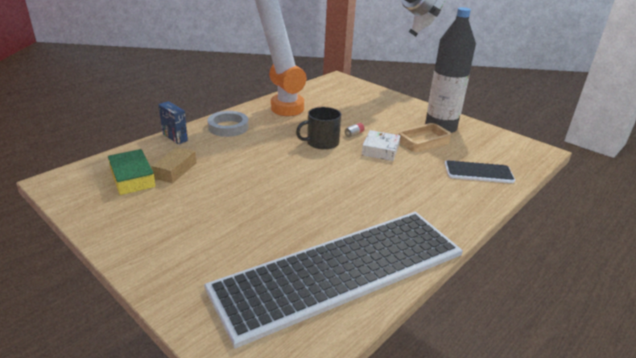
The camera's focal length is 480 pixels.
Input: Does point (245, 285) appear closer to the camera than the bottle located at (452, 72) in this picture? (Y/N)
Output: Y
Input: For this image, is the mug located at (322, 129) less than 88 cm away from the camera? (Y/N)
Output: N
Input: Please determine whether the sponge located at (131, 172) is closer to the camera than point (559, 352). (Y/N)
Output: Y
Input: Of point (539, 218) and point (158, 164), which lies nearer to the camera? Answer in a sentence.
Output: Between point (539, 218) and point (158, 164), the lens is nearest to point (158, 164).
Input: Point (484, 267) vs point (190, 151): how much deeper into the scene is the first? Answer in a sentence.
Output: Taking point (190, 151) as the reference, point (484, 267) is farther away by 81.0 cm.
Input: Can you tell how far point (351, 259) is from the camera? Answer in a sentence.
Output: Along the camera's viewing axis, point (351, 259) is 82.1 cm out.
